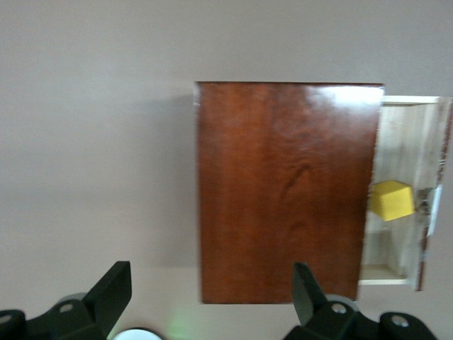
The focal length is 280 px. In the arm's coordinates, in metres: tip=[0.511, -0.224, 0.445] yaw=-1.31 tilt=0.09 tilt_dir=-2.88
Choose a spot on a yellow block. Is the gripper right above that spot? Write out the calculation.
Yellow block: at (392, 200)
Going straight down, the gripper lands at: (221, 186)
Offset right in the picture ≈ 0.278 m
Offset up in the picture ≈ -0.040 m
Picture right, in the arm's axes = (cos(yaw), sin(yaw)) = (cos(-1.31), sin(-1.31)) = (0.258, -0.966)
Picture up, in the arm's axes = (-sin(yaw), cos(yaw)) = (0.966, 0.258)
Move = offset right * picture right + offset up * picture up = 0.278 * (0.258, -0.966) + (-0.040) * (0.966, 0.258) = (0.033, -0.279) m
Target = tip + move = (0.511, -0.224) + (0.033, -0.279) = (0.544, -0.503) m
Length of the move = sqrt(0.033^2 + (-0.279)^2) = 0.281 m
Lined up (within 0.02 m)? 0.281 >= 0.02, so no
